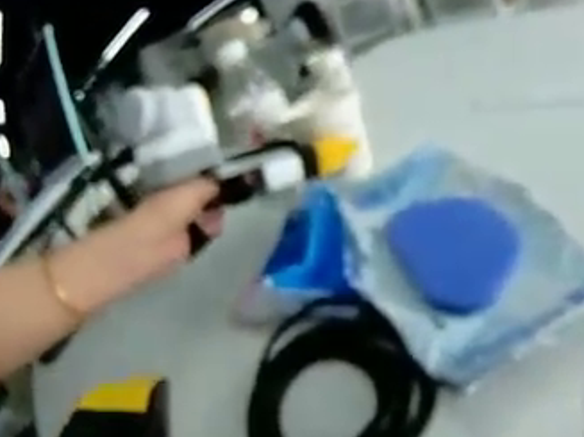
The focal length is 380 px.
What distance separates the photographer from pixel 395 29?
2.547 metres

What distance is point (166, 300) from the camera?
0.376m

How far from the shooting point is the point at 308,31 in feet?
9.270

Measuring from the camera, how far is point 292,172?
0.293 meters

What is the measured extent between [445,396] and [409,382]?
0.019 meters

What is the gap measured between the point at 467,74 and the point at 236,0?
5.700 meters

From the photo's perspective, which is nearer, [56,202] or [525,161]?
[525,161]

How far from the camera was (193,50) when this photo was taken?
5.474 meters

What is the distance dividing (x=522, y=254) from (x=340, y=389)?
0.129 metres

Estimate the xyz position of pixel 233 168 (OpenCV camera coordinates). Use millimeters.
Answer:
(-45, -37, 285)

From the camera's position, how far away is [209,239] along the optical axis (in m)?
0.319

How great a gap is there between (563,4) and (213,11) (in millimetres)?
5300

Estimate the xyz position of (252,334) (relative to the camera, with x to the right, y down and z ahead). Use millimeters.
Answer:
(-31, 84, 269)

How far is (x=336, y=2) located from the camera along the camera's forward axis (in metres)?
2.582

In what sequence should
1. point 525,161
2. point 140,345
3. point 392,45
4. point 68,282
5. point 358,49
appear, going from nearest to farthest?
point 68,282, point 525,161, point 140,345, point 392,45, point 358,49

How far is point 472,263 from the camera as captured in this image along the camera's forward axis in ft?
0.646
